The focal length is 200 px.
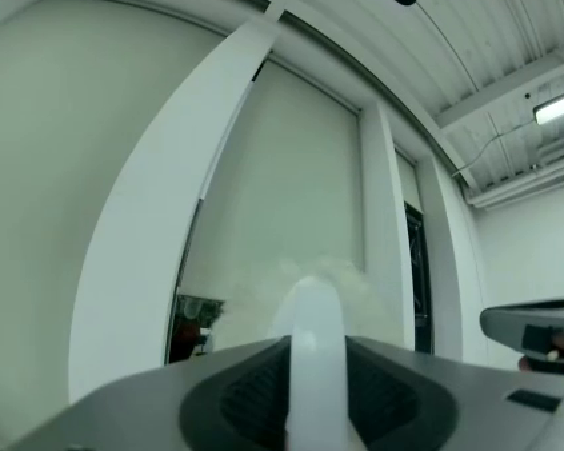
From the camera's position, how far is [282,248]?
0.749 meters

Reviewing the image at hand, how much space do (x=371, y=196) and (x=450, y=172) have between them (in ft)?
5.839

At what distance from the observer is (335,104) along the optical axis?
4.251ft

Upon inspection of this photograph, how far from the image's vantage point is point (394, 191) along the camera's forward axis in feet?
3.059

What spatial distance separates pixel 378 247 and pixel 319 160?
534 mm

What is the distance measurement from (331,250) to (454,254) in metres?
1.142

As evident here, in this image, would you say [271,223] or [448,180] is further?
[448,180]

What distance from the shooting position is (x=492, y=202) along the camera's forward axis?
1.819m

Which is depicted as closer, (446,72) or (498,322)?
(498,322)

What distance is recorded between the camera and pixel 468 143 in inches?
63.06

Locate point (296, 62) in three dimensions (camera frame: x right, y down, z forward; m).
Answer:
(0.059, -1.108, 1.168)

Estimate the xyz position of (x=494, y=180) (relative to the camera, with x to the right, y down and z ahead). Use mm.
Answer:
(2982, -715, 1909)

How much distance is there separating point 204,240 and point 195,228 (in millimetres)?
48

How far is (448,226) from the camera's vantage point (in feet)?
4.244

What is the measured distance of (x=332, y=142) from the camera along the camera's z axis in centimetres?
112.4

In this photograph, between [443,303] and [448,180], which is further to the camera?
[448,180]

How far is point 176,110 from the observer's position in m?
0.555
